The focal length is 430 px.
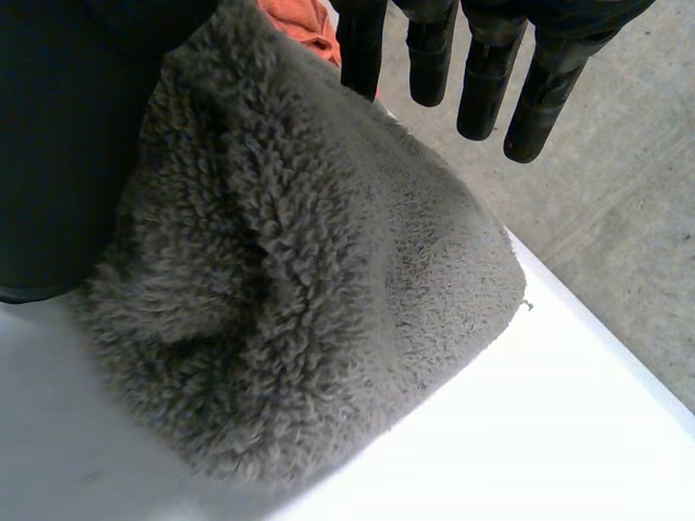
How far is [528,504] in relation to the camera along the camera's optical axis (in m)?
0.157

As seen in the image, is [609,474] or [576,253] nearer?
[609,474]

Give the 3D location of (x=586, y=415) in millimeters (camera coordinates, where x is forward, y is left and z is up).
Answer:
(263, -151, -98)

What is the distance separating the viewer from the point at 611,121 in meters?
0.609

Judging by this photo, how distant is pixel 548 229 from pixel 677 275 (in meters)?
0.170

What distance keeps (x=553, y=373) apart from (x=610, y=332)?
38.3 cm

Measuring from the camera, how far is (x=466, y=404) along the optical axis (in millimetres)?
180

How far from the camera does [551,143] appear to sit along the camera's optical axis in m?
0.656

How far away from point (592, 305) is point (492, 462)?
21.46 inches

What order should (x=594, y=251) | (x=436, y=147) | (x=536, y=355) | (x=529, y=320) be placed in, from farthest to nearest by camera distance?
(x=436, y=147)
(x=594, y=251)
(x=529, y=320)
(x=536, y=355)

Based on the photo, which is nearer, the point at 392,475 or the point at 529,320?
the point at 392,475

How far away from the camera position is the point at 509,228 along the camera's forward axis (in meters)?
0.688

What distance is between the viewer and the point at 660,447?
0.316 meters

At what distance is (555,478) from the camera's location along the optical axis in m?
0.183

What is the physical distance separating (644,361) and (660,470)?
35.9 centimetres

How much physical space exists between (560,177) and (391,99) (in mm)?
355

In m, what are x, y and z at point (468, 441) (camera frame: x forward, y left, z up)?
(0.162, -0.047, -0.070)

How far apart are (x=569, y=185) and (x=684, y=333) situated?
9.79 inches

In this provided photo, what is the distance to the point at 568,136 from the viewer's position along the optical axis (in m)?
0.642

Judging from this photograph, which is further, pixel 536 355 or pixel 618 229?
pixel 618 229

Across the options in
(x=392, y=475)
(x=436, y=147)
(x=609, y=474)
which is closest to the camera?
(x=392, y=475)

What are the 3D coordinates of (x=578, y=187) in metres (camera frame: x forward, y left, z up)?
(0.631, -0.348, 0.104)

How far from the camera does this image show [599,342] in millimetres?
469
